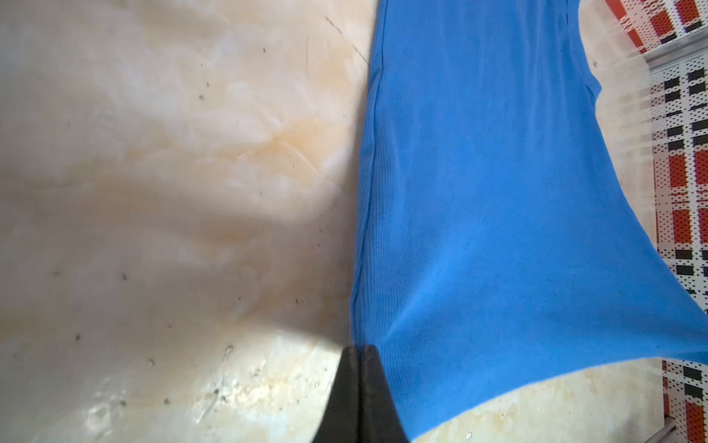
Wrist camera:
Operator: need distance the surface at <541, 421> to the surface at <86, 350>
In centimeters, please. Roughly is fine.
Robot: roughly 39 cm
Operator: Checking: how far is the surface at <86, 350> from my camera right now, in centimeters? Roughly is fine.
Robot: About 10 cm from the camera.
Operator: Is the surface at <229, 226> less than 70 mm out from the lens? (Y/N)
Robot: N
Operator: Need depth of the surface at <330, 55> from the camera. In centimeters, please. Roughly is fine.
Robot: 16 cm, roughly.
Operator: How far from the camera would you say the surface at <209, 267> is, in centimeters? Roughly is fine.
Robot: Its depth is about 13 cm.
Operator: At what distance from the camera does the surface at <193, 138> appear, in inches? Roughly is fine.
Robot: Looks like 5 in.
